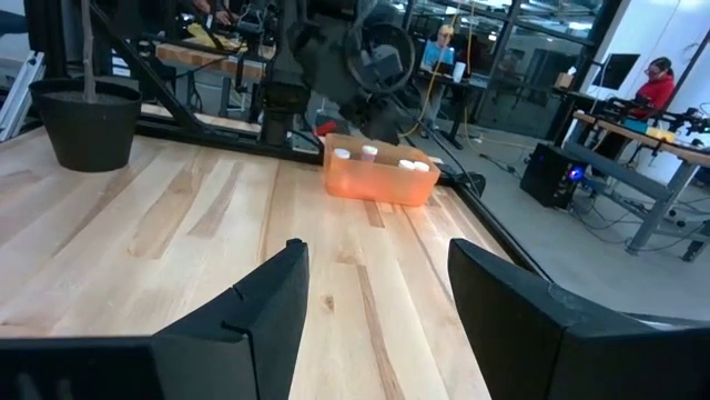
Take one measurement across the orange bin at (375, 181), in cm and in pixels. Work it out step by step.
Physical size: about 18.2 cm
Opposite edges: (325, 163), (437, 179)
Apparent size = sqrt((437 - 325)^2 + (179 - 163)^2) = 113 px
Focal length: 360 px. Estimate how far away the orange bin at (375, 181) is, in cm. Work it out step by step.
Depth = focal length * physical size / apparent size = 360 * 18.2 / 113 = 58.0 cm
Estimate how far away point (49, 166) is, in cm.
46.4
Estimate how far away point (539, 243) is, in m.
2.513
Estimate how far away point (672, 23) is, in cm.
373.7
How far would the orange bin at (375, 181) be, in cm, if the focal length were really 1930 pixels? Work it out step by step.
Depth = focal length * physical size / apparent size = 1930 * 18.2 / 113 = 310.8 cm
